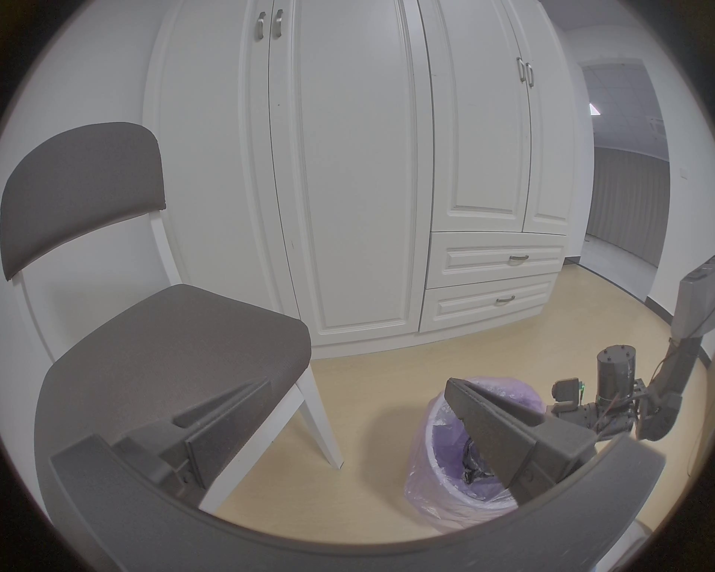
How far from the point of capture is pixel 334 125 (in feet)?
1.195

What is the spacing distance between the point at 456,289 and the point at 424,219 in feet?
0.903

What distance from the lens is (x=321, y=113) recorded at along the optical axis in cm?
34.6

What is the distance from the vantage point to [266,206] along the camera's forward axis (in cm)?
42.7

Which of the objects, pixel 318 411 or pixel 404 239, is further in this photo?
pixel 404 239

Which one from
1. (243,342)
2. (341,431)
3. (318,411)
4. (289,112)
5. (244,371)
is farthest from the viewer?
(341,431)

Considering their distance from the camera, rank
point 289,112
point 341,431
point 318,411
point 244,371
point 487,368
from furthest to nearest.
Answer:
point 487,368, point 341,431, point 289,112, point 318,411, point 244,371

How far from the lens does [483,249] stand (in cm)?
55.9

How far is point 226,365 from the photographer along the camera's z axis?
135mm

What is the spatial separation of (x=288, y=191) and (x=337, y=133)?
0.180 meters

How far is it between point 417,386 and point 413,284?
1.088ft

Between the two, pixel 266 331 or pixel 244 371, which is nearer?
pixel 244 371

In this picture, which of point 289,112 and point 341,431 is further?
point 341,431

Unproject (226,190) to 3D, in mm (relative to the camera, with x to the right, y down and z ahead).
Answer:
(-322, -234, 389)

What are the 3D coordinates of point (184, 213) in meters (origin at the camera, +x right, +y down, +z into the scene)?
(-0.457, -0.193, 0.386)

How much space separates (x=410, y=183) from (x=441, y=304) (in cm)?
40.9

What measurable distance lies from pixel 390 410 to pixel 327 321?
334 millimetres

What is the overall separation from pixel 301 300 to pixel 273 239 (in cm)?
19.2

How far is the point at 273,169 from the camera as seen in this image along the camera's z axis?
0.390m

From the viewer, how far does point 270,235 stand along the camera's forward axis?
1.508 feet

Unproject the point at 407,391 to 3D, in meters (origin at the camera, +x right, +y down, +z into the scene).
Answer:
(0.158, 0.334, 0.555)

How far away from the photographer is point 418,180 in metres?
0.447

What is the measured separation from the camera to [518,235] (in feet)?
1.811
